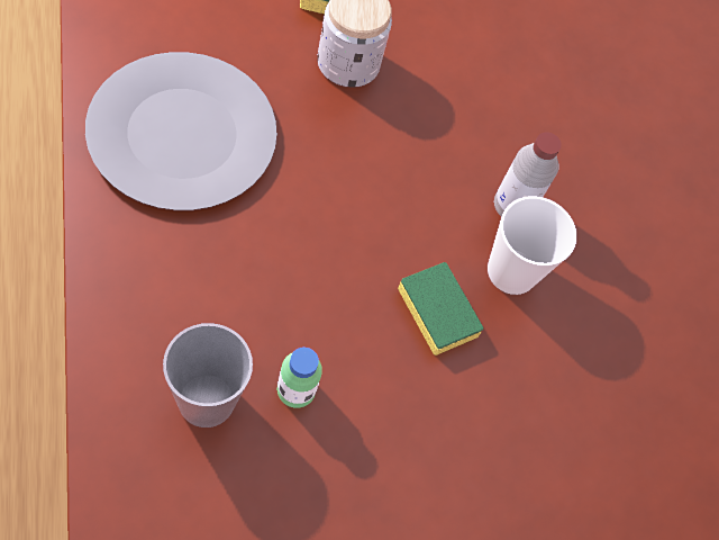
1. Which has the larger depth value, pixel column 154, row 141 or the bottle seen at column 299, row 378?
Pixel column 154, row 141 is further.
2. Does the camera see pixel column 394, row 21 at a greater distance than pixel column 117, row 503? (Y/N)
Y
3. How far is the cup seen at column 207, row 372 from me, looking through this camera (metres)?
Maybe 1.1 metres.
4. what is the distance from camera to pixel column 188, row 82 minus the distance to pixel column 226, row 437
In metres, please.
Pixel column 188, row 82 is farther by 0.2 metres.
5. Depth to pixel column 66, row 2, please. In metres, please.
The camera is 1.3 metres from pixel column 66, row 2.
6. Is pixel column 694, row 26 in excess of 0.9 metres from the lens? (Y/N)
Y
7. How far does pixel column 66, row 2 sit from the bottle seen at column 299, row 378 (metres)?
Just about 0.6 metres.
